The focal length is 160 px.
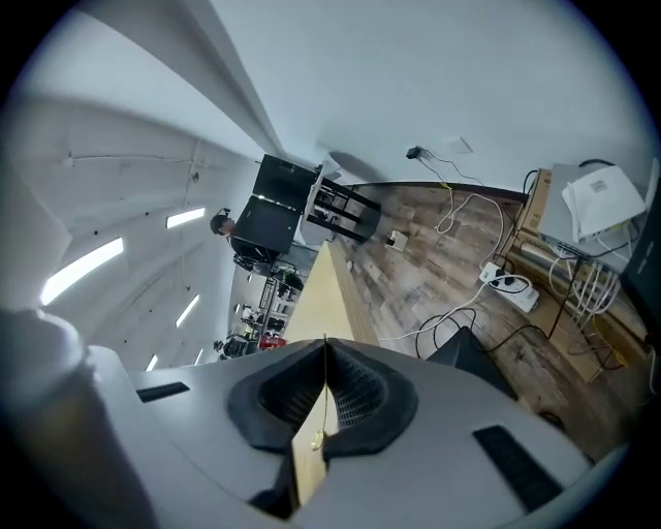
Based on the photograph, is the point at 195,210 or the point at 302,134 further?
the point at 195,210

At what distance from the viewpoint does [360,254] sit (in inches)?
67.91

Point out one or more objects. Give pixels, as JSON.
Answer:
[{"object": "handle", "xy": [317, 440]}]

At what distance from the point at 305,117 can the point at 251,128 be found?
62.3cm

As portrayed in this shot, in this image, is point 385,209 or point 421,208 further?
point 385,209

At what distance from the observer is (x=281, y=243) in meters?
1.150

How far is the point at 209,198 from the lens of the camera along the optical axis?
3.434 metres

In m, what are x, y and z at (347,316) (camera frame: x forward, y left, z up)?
(0.175, -0.022, -0.066)

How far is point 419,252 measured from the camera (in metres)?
0.966

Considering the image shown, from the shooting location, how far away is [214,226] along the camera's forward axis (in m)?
1.222

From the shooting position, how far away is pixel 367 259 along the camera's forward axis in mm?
1568

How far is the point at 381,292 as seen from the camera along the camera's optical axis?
3.961 feet

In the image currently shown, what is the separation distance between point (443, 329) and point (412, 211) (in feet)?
2.924

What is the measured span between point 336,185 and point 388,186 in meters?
0.596

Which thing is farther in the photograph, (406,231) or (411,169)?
(406,231)

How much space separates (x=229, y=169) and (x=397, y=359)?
5.027m

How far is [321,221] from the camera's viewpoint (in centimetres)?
161.2

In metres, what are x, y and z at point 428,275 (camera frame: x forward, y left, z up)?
(0.854, -0.607, -0.091)
